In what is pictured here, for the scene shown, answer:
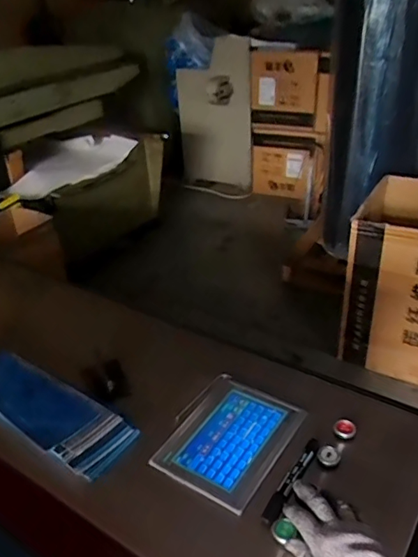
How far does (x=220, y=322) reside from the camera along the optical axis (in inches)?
77.69

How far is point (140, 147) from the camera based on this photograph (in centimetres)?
283.9

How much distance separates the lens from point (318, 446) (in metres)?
0.666

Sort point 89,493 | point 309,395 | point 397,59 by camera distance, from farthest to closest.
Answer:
1. point 397,59
2. point 309,395
3. point 89,493

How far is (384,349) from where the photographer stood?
6.066ft

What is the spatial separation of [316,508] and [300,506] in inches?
0.94

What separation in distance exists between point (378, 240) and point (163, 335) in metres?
1.003

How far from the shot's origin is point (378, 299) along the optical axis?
177.3 cm

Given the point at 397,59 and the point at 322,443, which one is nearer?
the point at 322,443

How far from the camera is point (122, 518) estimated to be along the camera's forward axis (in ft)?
1.940

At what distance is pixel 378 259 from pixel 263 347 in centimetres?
56.7

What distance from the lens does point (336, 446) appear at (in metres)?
0.675

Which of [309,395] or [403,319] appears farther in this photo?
[403,319]

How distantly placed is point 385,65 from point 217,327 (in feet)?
4.050

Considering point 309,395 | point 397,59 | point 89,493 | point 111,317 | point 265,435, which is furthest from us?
point 397,59

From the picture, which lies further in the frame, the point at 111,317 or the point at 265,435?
the point at 111,317

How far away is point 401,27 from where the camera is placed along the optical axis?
6.251 feet

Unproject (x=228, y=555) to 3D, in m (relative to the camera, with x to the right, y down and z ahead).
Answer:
(0.021, 0.308, 0.540)

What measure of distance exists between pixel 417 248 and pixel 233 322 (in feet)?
2.370

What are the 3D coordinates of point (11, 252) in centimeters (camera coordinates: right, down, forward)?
(-67.4, -8.8, 167.8)

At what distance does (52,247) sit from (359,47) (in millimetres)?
1532

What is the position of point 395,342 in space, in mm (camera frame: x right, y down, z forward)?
(676, 231, 1820)

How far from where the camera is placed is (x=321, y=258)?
245.0 cm
